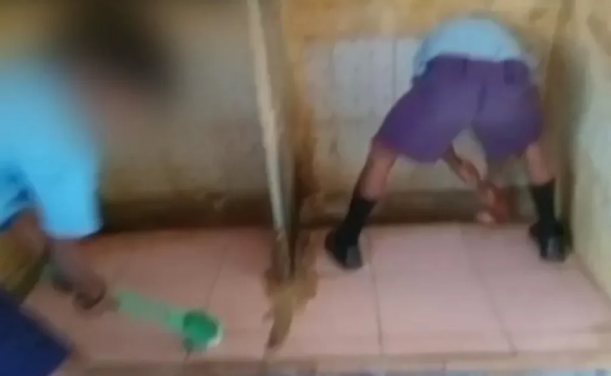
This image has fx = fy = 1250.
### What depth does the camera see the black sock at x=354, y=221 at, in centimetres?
Close to 374.1 centimetres.

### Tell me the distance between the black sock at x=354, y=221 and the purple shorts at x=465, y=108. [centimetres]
Best guess: 47.6 centimetres.

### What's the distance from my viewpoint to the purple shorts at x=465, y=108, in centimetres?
Somewhere near 358.2 centimetres.

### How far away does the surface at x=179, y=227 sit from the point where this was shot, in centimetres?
That's 407.7 centimetres.

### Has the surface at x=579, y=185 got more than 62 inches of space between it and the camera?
Yep

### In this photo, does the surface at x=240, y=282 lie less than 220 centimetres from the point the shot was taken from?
Nope

